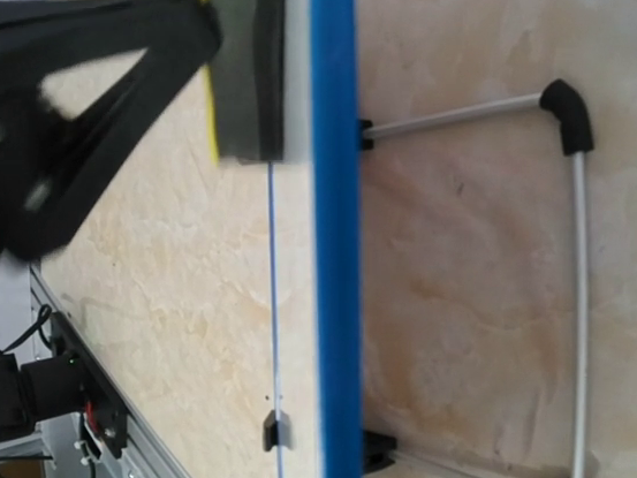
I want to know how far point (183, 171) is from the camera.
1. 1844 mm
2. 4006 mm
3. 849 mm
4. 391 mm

4

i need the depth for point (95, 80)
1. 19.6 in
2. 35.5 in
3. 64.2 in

1

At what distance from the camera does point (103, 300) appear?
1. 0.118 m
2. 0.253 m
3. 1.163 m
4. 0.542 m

4

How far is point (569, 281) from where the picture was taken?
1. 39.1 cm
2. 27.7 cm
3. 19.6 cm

3

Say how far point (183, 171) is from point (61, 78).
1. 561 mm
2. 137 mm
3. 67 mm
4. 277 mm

4

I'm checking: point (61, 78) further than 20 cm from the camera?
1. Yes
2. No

1

